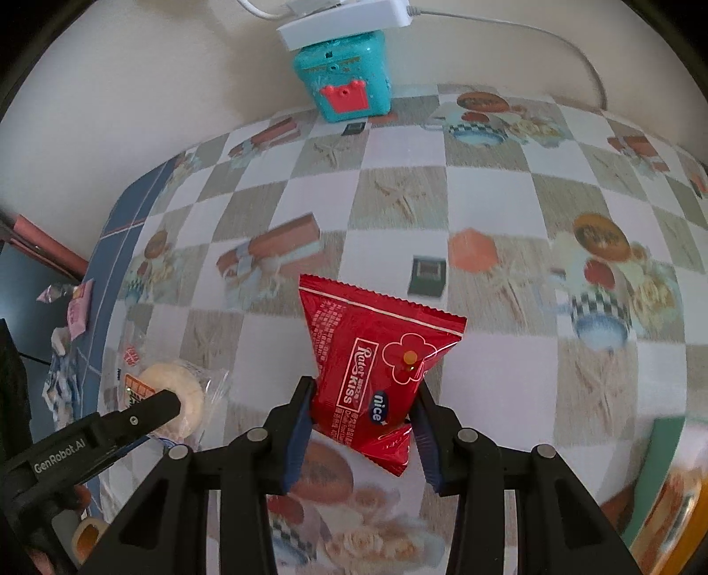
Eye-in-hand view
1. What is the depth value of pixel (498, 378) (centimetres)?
12.4
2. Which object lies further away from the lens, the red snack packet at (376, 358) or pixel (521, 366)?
pixel (521, 366)
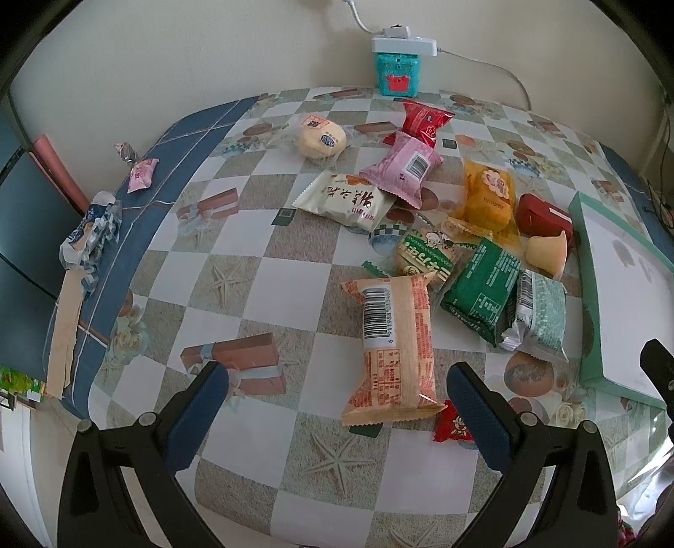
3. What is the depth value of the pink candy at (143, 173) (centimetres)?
33.0
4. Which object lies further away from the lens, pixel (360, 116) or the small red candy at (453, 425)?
pixel (360, 116)
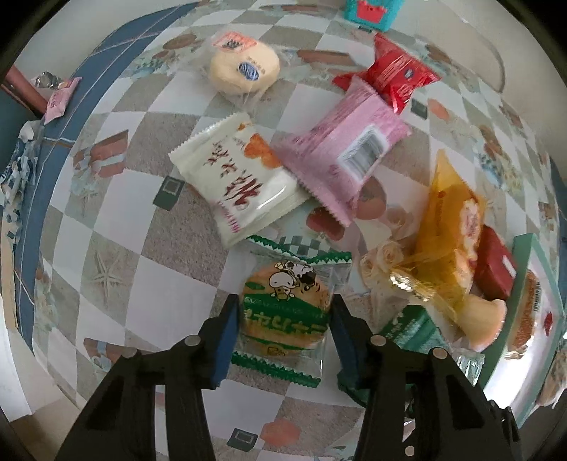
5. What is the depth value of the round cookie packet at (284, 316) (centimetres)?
10.2
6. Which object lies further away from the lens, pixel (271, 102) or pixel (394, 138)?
pixel (271, 102)
